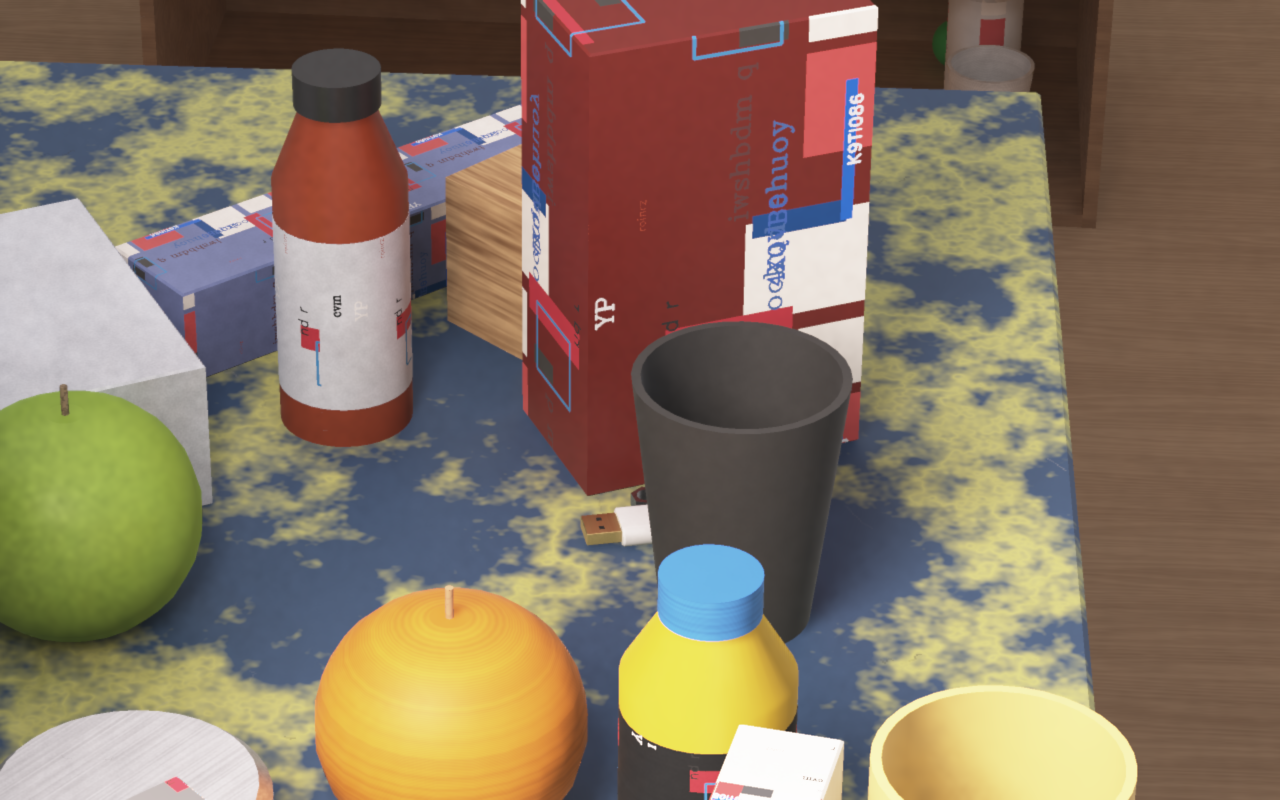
**Question:** How far do you reckon the bottle at 700,676 is from the cup at 744,469?
**Answer:** Best guess: 0.13 m.

**Question:** At what distance from the camera does the cup at 744,469 appear?
**Answer:** The camera is 1.24 m from the cup at 744,469.

**Question:** Tell me how far into the scene the surface at 173,182 sits, measured from the camera.
**Answer:** I'd estimate 1.56 m.

